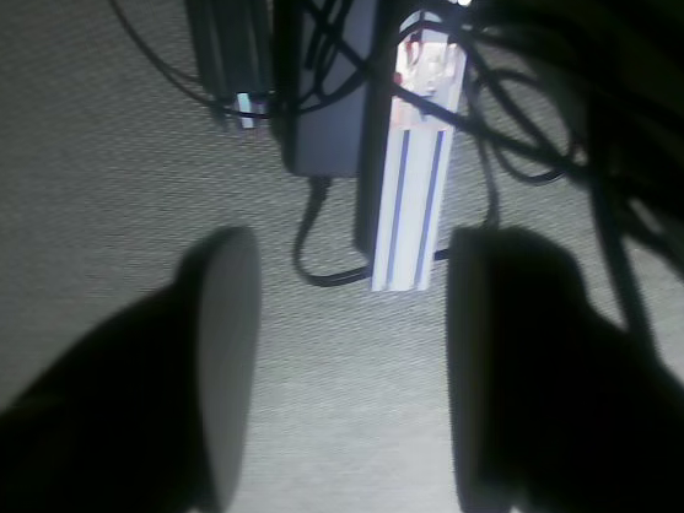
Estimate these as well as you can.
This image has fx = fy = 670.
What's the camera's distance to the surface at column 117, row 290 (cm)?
78.8 cm.
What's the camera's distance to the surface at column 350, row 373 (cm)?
90.0 cm.
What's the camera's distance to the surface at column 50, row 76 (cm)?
63.8 cm.
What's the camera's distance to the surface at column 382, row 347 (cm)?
87.2 cm.
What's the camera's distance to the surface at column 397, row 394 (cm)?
93.0 cm.
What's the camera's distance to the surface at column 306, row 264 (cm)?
78.2 cm.
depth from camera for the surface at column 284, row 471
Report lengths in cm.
101.6 cm.
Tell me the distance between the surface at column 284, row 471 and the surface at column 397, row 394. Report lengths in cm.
23.3 cm.
